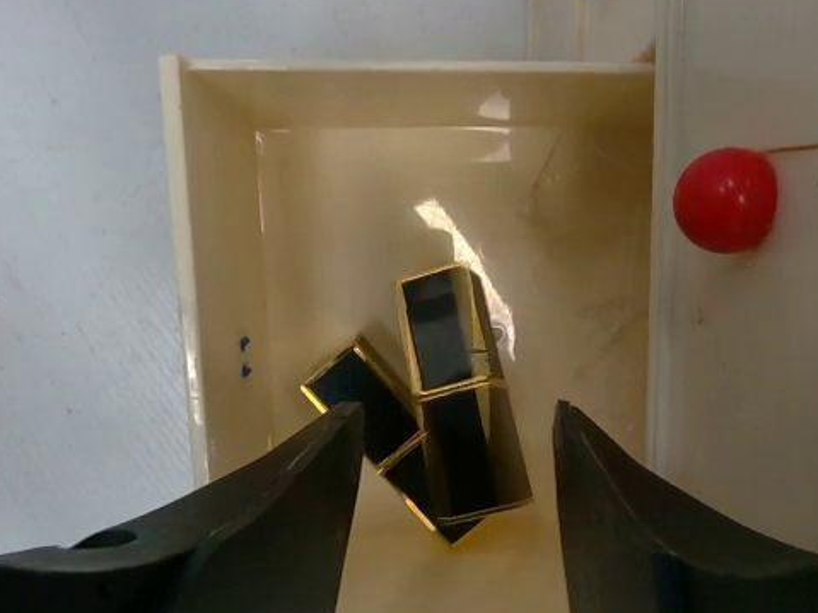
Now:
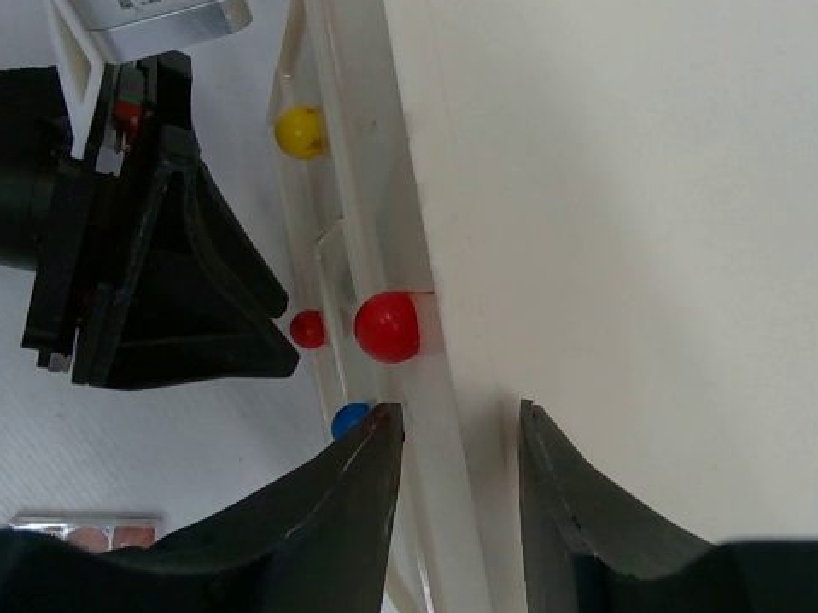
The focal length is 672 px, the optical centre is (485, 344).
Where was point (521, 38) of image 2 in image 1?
out of view
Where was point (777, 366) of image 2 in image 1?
out of view
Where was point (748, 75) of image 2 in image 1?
out of view
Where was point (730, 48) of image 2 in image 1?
out of view
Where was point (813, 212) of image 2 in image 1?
out of view
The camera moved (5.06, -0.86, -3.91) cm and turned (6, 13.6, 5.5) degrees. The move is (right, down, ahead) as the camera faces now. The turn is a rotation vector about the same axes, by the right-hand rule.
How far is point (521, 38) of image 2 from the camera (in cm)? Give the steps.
In image 1: out of view, so can't triangulate
Depth by eye: about 14.9 cm
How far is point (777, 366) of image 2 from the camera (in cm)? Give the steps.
In image 1: out of view, so can't triangulate
Depth by eye: about 18.6 cm
